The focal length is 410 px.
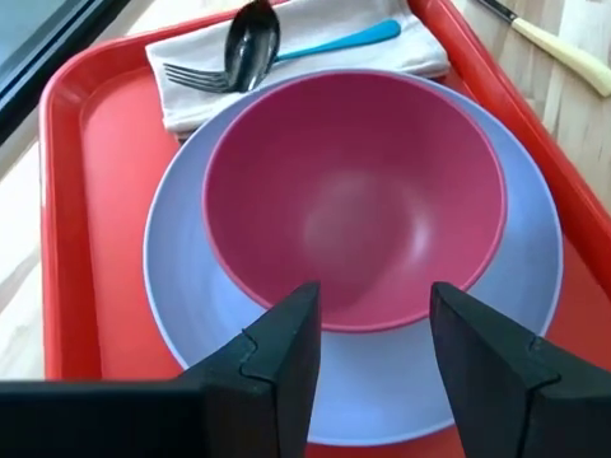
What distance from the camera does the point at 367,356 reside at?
0.793 feet

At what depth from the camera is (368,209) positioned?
269mm

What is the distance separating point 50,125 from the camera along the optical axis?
0.332 meters

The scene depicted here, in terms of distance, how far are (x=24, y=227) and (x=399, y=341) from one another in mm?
279

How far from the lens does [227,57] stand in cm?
35.4

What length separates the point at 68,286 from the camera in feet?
0.905

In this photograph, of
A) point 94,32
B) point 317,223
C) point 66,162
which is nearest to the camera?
point 317,223

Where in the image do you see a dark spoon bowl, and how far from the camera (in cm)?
(252,46), 34.7 cm

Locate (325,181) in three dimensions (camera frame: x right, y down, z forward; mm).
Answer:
(14, -31, 268)

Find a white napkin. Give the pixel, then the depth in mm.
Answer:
(189, 94), 342 mm

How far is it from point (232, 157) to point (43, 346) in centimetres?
16.0

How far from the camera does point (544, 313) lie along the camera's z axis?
21.4cm

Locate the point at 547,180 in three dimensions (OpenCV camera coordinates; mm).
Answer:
(174, -35, 280)

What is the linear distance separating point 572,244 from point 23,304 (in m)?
0.373

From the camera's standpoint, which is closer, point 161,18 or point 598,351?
point 598,351

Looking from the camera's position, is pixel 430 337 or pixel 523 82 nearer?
pixel 430 337

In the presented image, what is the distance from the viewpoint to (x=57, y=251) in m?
0.283

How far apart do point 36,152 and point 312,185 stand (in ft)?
0.780

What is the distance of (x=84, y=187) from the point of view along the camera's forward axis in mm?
326
